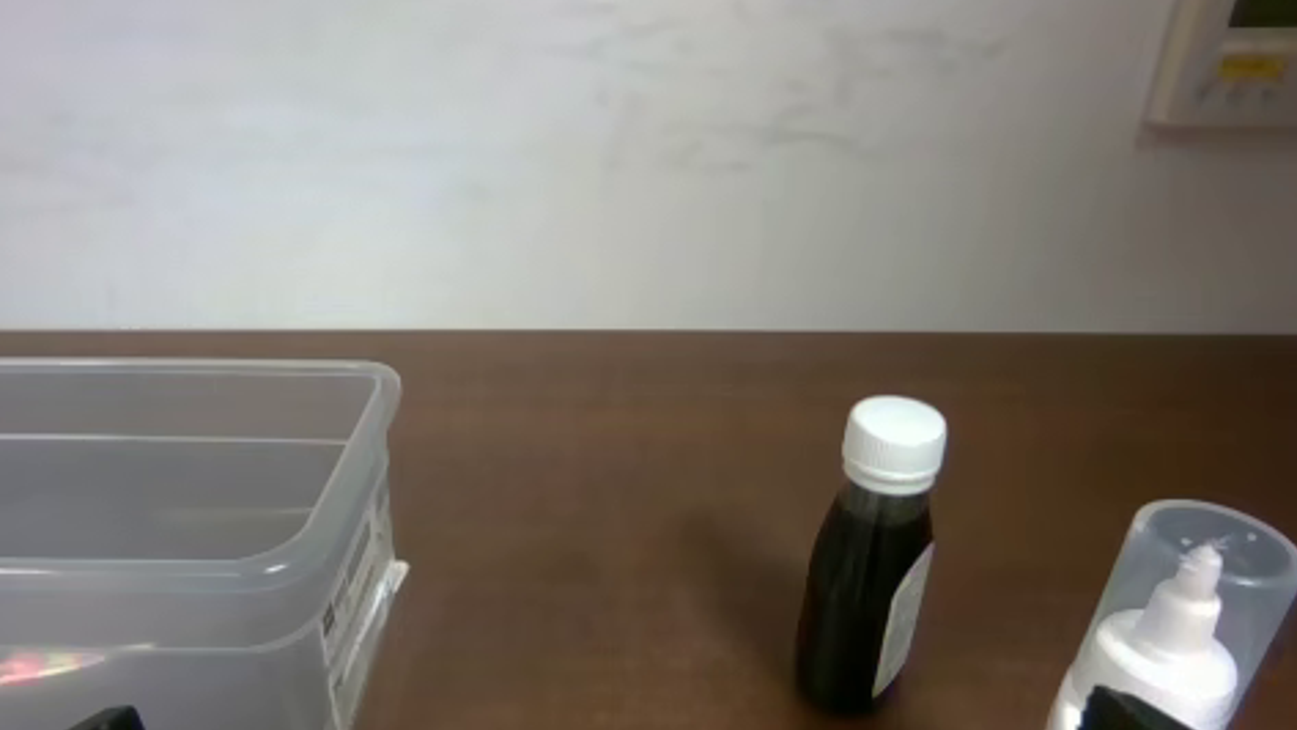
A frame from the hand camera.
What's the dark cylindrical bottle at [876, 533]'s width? approx. 3.7 cm
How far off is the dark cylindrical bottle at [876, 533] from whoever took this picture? approx. 28.6 cm
